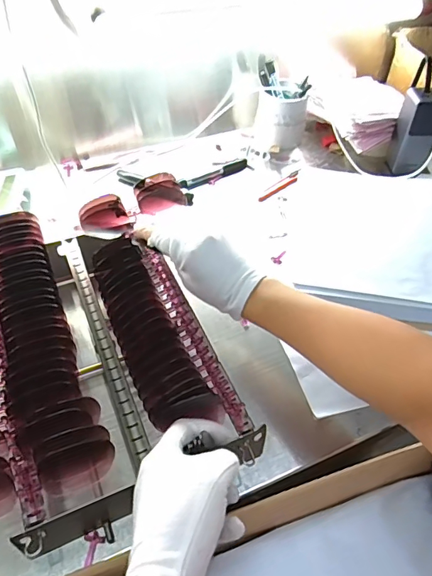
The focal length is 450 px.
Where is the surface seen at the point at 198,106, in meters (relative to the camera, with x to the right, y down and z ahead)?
(-0.035, -0.356, 0.889)

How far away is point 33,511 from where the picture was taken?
0.331 meters

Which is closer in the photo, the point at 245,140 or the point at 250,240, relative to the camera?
the point at 250,240

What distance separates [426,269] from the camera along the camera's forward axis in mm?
555

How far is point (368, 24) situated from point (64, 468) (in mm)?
943

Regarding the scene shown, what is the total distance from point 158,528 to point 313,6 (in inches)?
35.46

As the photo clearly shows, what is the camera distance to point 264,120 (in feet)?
2.714

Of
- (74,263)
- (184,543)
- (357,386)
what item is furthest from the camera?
(74,263)

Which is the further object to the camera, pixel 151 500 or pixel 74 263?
pixel 74 263

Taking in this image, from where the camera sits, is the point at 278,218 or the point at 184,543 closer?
the point at 184,543

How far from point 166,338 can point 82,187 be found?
16.25 inches

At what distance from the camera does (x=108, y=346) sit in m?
0.436

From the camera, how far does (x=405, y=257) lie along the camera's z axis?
568 mm

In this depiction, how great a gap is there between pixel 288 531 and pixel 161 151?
0.612m

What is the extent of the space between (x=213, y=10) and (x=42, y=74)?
375mm

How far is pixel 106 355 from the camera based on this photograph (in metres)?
0.429

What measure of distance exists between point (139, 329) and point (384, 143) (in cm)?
60.2

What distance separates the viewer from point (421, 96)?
28.24 inches

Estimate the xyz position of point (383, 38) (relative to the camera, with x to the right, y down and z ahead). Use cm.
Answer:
(33.5, -49.7, 90.6)

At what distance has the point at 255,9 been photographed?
80.0cm

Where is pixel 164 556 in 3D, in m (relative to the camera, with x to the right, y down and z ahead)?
(-0.030, 0.156, 0.265)

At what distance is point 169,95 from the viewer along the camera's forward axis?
0.887 metres

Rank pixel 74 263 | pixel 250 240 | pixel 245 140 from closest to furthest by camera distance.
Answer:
1. pixel 74 263
2. pixel 250 240
3. pixel 245 140
